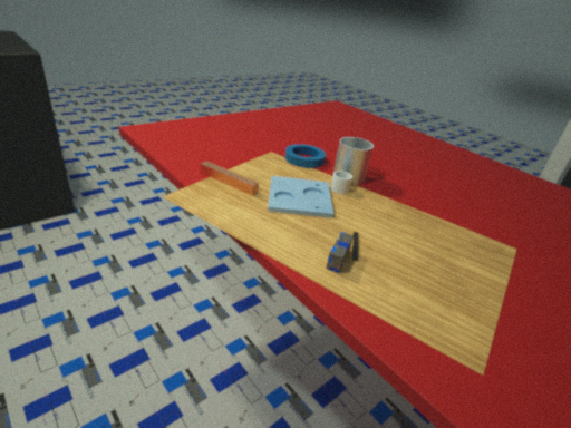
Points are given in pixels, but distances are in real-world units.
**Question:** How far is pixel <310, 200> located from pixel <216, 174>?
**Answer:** Approximately 23 cm

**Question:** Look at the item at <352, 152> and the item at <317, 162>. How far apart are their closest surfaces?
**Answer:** Approximately 5 cm

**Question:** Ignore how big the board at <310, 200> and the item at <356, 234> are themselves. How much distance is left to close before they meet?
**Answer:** Approximately 6 cm

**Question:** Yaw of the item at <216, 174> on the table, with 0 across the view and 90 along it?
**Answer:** Approximately 33°

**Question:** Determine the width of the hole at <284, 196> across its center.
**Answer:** Approximately 5 cm

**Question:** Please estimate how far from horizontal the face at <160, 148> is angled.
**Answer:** Approximately 0°

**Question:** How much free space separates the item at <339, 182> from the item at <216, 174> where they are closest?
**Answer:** Approximately 18 cm

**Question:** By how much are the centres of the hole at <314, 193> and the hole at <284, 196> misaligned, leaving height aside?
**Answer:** Approximately 7 cm

